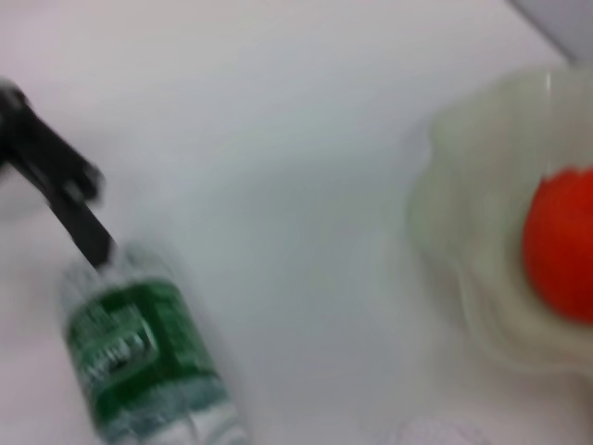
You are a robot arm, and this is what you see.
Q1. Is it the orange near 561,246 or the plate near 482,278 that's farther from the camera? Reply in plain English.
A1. Looking at the orange near 561,246 and the plate near 482,278, the one further back is the plate.

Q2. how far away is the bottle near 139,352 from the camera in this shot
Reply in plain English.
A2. Looking through the camera, the bottle near 139,352 is about 24.9 centimetres away.

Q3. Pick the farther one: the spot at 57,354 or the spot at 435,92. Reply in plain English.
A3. Of the pair the spot at 57,354 and the spot at 435,92, the one farther out is the spot at 435,92.

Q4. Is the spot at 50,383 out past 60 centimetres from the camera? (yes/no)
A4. no

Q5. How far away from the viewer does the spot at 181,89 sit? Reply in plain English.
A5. The spot at 181,89 lies at roughly 43.9 centimetres from the camera.

